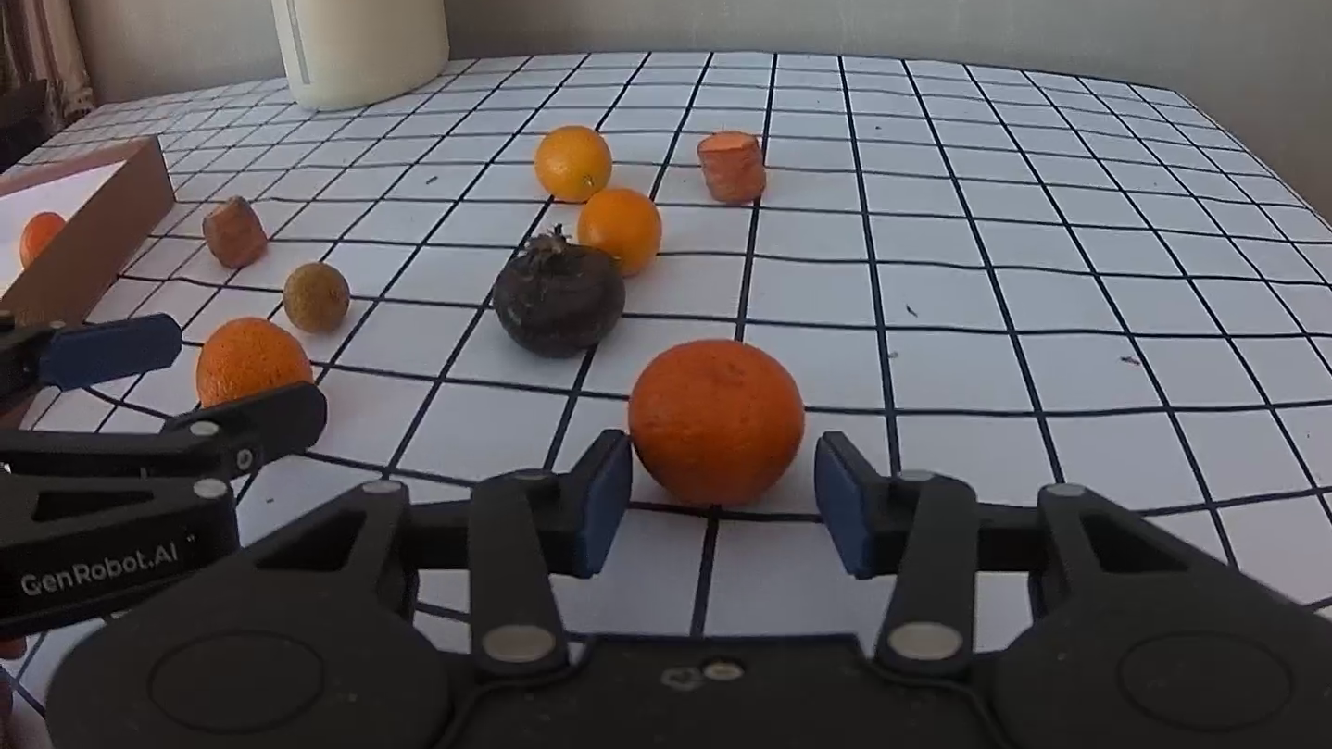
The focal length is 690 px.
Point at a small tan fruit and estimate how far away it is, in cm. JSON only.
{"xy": [316, 294], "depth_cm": 21.6}
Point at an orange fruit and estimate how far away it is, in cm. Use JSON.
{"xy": [712, 407], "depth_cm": 13.8}
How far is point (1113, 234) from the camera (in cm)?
27.7
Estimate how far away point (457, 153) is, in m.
0.359
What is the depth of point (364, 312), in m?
0.239
